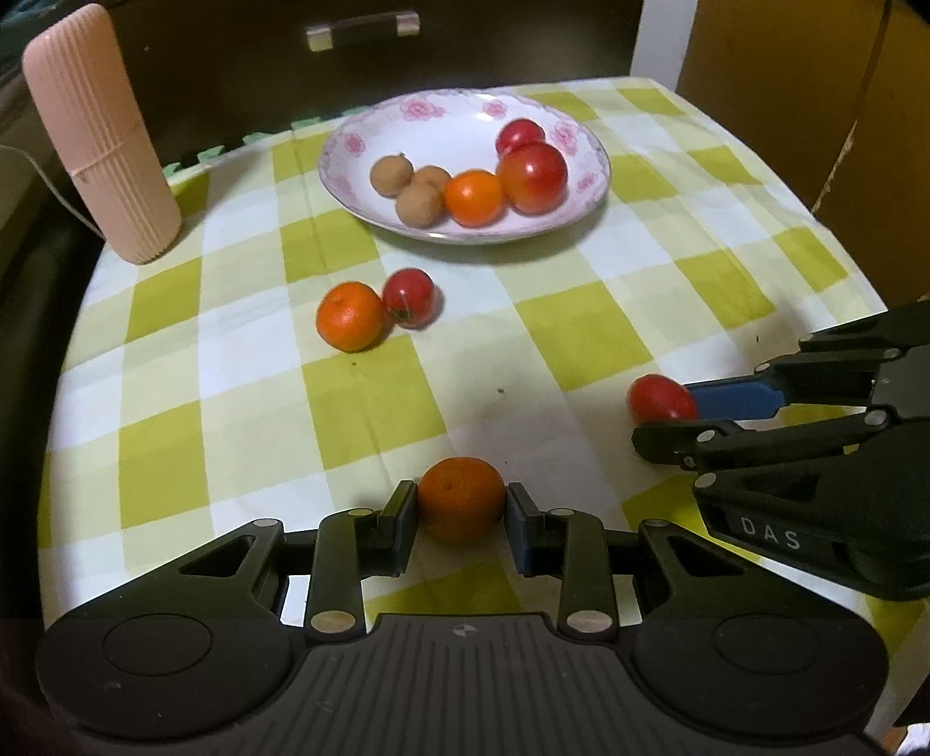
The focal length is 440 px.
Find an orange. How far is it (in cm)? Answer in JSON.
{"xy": [461, 499], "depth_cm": 14.0}
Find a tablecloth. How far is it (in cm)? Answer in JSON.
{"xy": [639, 325], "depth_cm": 21.6}
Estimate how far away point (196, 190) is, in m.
0.27
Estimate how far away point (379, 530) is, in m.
0.11
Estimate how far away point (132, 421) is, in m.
0.18
